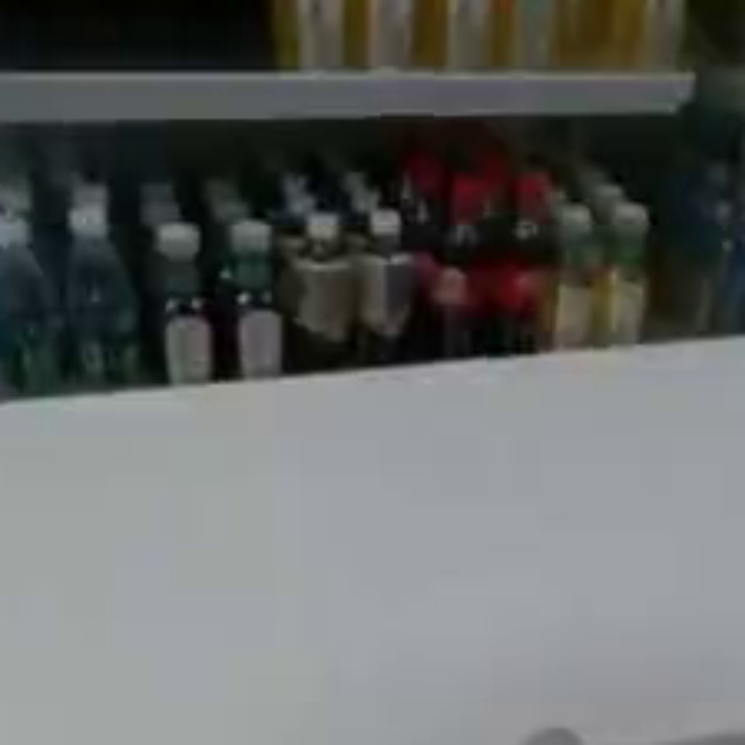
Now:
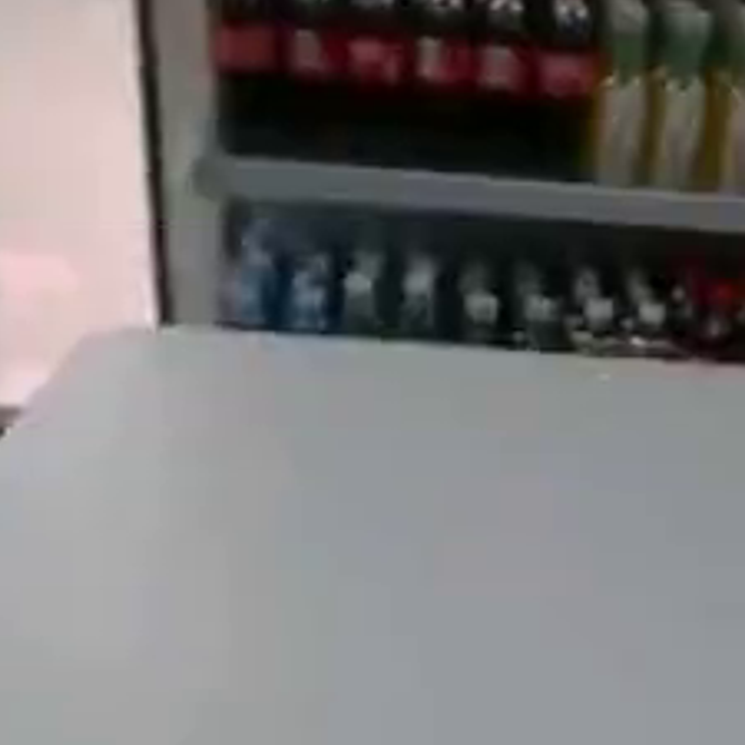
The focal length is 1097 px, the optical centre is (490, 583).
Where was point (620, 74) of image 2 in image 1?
out of view
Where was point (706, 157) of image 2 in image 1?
[425, 24]
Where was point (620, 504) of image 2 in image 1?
[681, 662]
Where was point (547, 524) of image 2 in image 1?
out of view
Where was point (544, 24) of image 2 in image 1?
out of view
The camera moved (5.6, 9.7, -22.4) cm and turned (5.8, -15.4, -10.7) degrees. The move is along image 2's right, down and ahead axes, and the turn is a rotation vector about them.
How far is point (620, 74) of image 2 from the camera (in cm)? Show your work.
In image 1: out of view, so can't triangulate
Estimated depth: about 123.9 cm
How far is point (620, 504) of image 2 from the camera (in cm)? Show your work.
In image 1: (681, 662)
Lens distortion: small
With the camera's turn undone = (681, 662) rotated by (-5.8, 15.4, 10.7) degrees = (980, 854)
Shift in x = 980 - 620 = 360 px
Pixels from centre = 980 - 490 = 490 px
Depth = (focal length * move right - pixels from centre * move ahead) / shift = (1097 * 5.6 - 490 * (-22.4)) / 360 = (6143.2 - (-10976)) / 360 = 17119.2 / 360 = 47.6 cm
